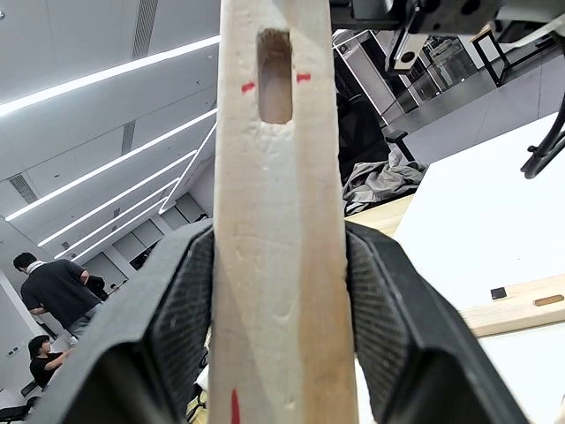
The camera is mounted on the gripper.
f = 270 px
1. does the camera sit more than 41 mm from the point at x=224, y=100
yes
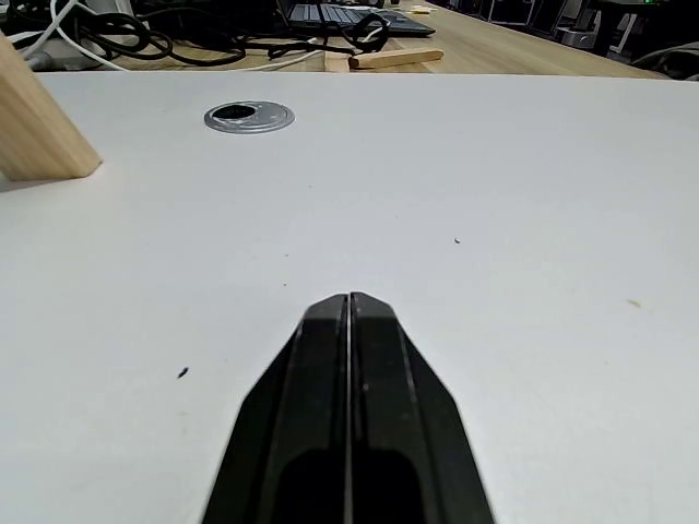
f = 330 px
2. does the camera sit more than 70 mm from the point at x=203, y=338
yes
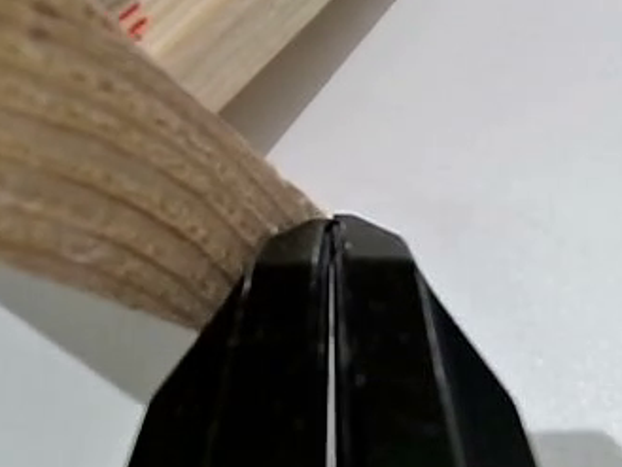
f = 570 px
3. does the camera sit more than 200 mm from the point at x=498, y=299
no
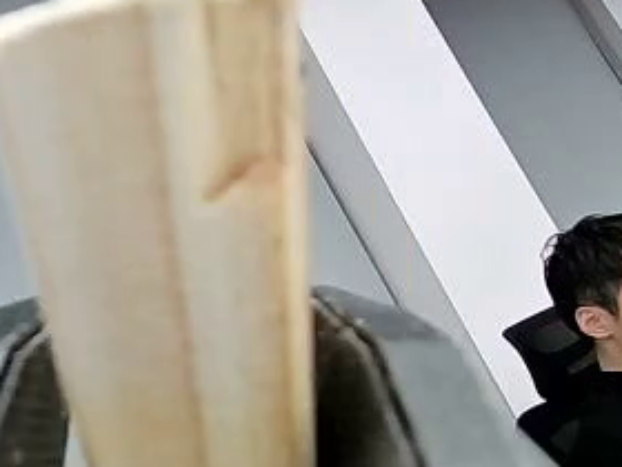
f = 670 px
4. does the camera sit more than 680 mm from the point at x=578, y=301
yes
